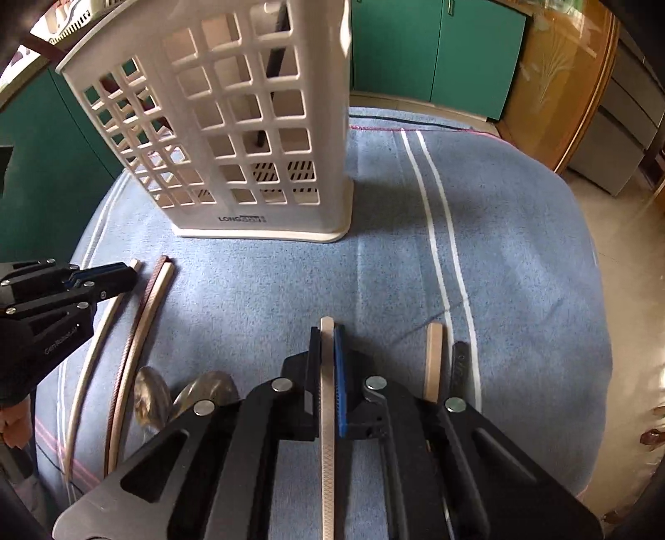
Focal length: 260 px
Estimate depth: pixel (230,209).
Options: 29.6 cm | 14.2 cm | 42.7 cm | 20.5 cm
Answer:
14.2 cm
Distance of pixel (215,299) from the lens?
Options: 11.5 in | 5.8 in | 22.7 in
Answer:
5.8 in
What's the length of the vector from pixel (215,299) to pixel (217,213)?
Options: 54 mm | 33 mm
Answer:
54 mm
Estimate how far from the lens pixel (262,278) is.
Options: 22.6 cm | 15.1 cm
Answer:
15.1 cm
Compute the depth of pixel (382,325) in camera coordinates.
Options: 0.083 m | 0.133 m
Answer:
0.133 m
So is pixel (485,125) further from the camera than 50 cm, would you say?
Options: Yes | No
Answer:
Yes
